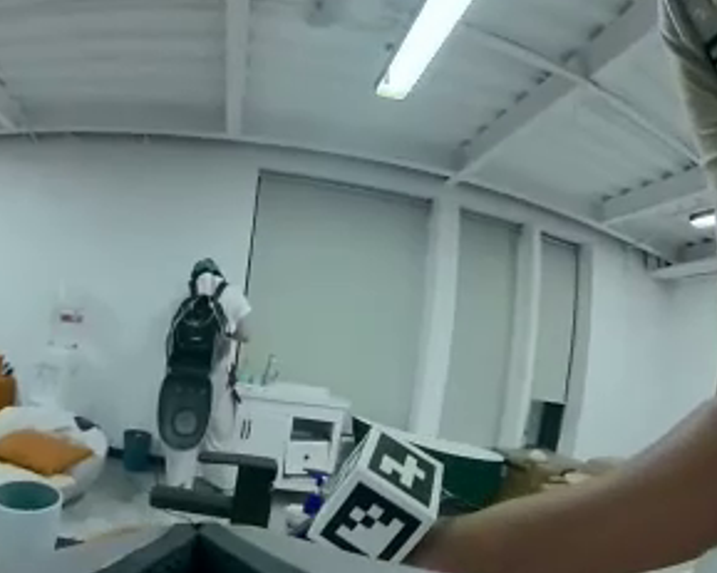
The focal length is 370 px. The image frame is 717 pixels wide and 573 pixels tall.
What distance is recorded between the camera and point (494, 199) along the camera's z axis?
3.803 meters

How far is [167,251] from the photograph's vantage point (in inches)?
106.00

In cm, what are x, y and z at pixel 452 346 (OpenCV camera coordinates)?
(84.9, 51.2, 353.4)

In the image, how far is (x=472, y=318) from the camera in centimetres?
365.2

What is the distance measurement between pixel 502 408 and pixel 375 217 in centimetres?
211.9

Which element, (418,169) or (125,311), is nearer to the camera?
(125,311)

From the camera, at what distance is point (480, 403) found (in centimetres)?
357.3

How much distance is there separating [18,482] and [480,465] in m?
2.956

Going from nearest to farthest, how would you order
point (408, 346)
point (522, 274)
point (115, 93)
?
point (115, 93)
point (408, 346)
point (522, 274)

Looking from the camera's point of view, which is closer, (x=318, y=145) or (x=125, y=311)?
(x=125, y=311)

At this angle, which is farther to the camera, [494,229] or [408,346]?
[494,229]

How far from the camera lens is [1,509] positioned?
20.6cm

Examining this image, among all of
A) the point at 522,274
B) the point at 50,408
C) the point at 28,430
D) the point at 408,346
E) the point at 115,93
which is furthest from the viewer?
the point at 522,274

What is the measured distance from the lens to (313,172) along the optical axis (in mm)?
3240

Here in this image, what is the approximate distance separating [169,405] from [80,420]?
29.98 inches

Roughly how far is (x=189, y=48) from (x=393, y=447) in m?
2.656

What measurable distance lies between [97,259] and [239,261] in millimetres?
1166

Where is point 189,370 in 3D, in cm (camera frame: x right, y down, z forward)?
(-89.2, 46.0, 186.1)

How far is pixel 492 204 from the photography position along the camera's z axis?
12.396ft

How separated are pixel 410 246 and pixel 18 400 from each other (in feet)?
12.094

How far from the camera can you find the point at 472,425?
11.529 ft

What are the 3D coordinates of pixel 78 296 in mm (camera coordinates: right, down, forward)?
(-1956, 23, 2160)

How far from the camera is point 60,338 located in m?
2.044
